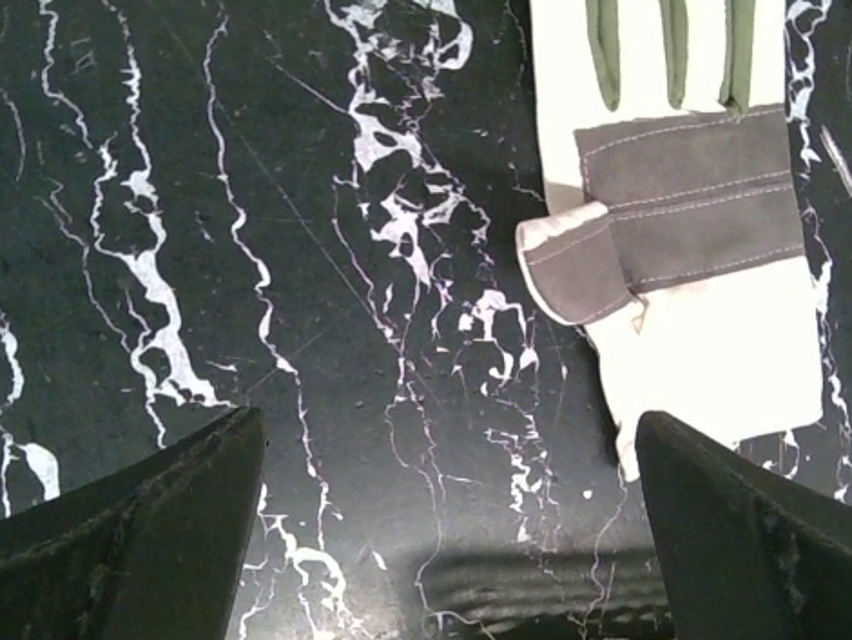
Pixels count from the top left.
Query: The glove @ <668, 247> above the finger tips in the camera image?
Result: Yes.
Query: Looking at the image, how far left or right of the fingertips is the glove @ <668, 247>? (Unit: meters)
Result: My estimate is 0.097m to the right.
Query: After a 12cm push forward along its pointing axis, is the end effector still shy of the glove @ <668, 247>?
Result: Yes
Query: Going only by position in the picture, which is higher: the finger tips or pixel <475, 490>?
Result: In the picture, the finger tips appear higher than pixel <475, 490>.
